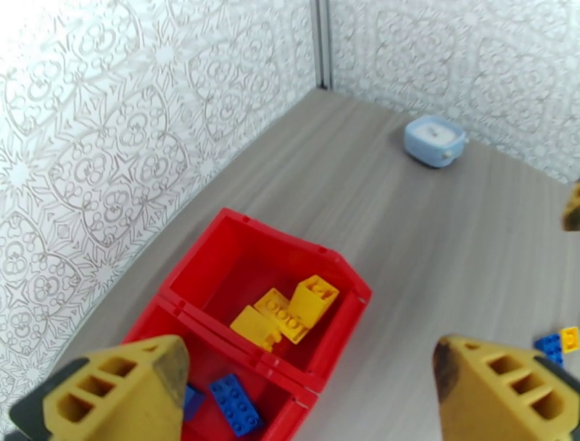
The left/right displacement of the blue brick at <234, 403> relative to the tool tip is 7.1 cm left.
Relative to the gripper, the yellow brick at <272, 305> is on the left.
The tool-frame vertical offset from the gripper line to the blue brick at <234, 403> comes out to 19.6 cm down.
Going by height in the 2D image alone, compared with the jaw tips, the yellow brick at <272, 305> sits higher.
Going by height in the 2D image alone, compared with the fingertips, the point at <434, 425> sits lower.
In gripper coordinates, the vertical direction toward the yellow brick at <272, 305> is down.
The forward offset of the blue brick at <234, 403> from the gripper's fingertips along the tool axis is 7.4 cm.
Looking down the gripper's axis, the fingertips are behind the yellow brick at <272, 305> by 17.9 cm.
